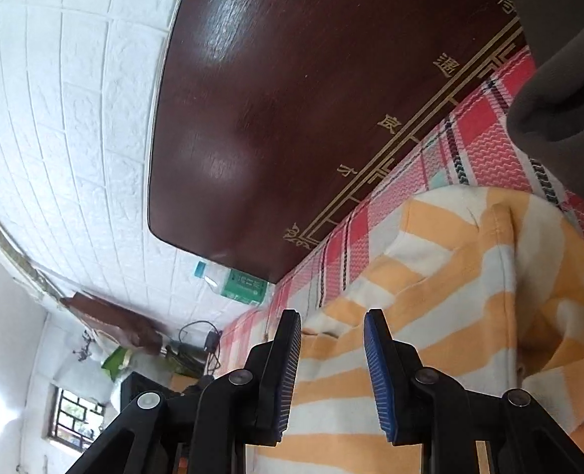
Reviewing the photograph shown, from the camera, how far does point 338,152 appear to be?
290 mm

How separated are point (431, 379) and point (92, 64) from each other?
404mm

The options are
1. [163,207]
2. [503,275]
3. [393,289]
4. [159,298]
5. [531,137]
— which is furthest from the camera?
[159,298]

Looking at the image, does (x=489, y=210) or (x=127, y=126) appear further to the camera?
(x=127, y=126)

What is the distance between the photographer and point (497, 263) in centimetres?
11.7

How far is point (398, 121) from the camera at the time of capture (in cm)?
24.1

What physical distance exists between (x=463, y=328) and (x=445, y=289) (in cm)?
2.8

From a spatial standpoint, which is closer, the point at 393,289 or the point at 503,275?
the point at 503,275

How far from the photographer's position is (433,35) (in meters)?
0.168

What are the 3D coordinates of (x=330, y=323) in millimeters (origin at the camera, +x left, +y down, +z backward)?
(-32, 75, -259)

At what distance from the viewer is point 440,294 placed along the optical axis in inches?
6.17

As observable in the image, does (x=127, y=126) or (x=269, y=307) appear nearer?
(x=127, y=126)

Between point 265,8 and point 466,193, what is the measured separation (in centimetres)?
19.0

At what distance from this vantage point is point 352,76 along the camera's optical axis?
0.219 meters

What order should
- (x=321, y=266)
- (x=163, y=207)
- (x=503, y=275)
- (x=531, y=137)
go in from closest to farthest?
1. (x=531, y=137)
2. (x=503, y=275)
3. (x=321, y=266)
4. (x=163, y=207)

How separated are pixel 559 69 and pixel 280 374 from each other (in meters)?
0.137

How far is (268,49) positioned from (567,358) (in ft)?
0.859

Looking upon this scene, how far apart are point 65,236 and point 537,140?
0.882 meters

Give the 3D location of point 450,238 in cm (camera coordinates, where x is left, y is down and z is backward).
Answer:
(-9.0, 0.1, -16.1)

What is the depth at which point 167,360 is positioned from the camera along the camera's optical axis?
1344mm

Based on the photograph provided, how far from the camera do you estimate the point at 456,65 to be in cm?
18.2

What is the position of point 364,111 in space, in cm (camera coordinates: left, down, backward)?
(-6.0, -10.8, -24.5)

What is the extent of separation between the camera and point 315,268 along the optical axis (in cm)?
36.1
